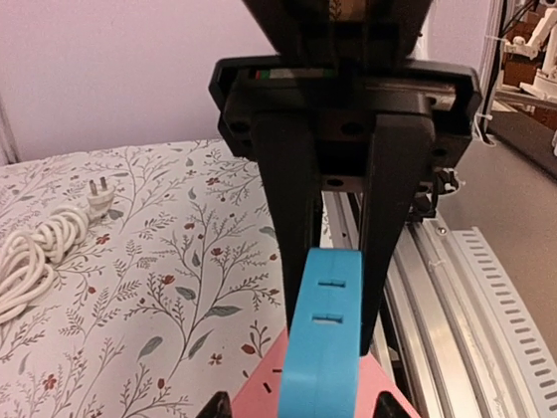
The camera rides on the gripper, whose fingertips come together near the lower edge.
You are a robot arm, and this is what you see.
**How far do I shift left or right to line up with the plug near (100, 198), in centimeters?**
Left: 23.6 cm

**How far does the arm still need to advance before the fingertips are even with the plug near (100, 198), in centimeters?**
26.9 cm

